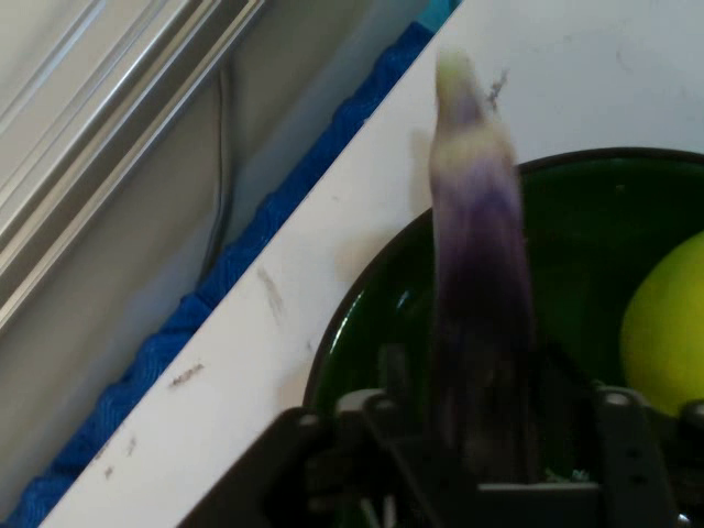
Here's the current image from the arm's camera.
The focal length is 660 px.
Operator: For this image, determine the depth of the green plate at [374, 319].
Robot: 26.5 cm
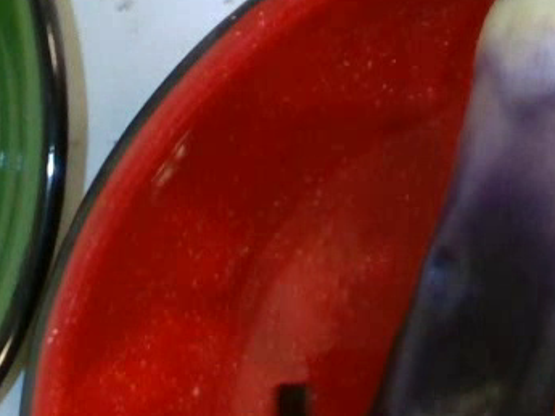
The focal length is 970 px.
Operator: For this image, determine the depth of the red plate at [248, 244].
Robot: 22.6 cm
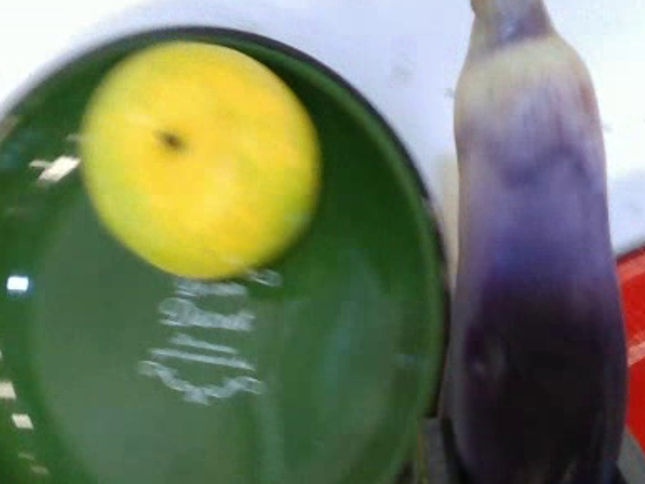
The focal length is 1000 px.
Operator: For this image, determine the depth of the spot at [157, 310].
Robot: 41.7 cm
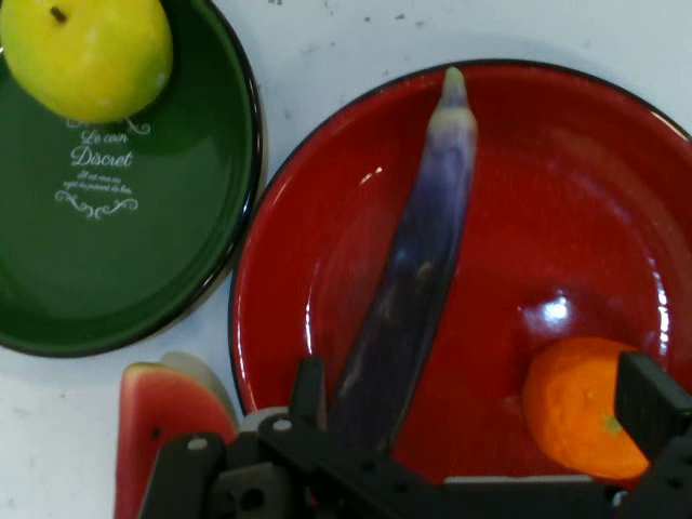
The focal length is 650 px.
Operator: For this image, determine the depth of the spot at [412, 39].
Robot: 35.2 cm
